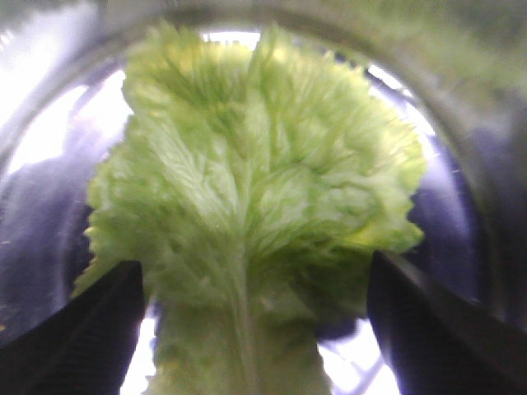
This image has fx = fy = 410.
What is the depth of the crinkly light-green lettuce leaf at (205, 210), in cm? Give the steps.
Actual size ≈ 10.5 cm
Endpoints: (88, 194), (420, 240)
Apparent size = √((420 − 88)² + (240 − 194)²) = 335 px
Depth = focal length × actual size / apparent size = 410 × 10.5 / 335 = 12.9 cm
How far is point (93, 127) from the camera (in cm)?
13.9
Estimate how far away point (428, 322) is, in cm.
8.6
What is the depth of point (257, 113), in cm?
11.6
